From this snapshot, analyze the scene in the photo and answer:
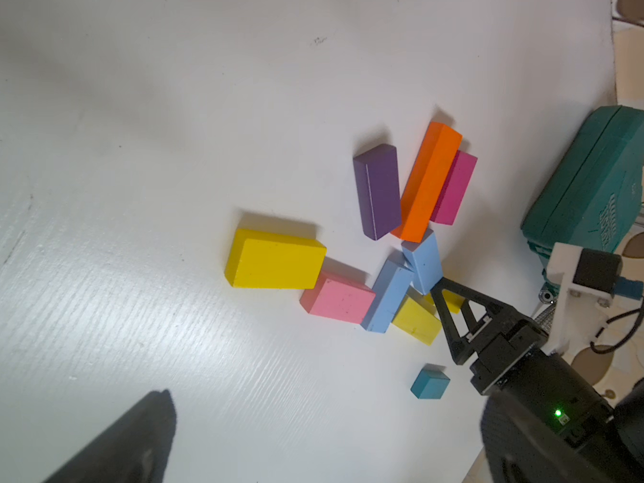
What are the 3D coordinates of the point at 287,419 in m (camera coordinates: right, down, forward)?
(-0.029, 0.143, 0.286)

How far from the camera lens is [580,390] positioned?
258 millimetres

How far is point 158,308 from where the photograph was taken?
0.183m

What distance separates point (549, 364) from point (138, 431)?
0.311 m

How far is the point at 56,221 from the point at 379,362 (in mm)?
290

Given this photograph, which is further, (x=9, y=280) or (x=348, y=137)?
(x=348, y=137)

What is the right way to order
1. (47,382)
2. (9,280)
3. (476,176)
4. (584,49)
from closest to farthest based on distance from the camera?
(9,280) → (47,382) → (476,176) → (584,49)

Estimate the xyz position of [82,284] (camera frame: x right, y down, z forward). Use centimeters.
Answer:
(-11.4, 1.9, 15.7)

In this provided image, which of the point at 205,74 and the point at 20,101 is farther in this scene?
the point at 205,74

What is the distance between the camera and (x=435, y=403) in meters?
0.462

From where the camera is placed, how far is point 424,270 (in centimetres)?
29.5

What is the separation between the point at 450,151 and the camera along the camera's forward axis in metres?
0.248

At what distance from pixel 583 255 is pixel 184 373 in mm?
342

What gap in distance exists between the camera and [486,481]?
739mm

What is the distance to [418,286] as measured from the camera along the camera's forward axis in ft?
1.003

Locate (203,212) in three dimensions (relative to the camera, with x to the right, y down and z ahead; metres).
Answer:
(-0.064, -0.015, 0.175)

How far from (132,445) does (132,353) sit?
0.401 ft

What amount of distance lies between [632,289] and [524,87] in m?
0.196

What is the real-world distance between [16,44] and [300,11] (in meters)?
0.118

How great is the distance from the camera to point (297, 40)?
167mm

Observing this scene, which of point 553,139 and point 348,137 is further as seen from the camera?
point 553,139

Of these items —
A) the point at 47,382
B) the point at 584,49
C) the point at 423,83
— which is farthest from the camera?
the point at 584,49

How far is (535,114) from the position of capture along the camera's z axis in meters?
0.325
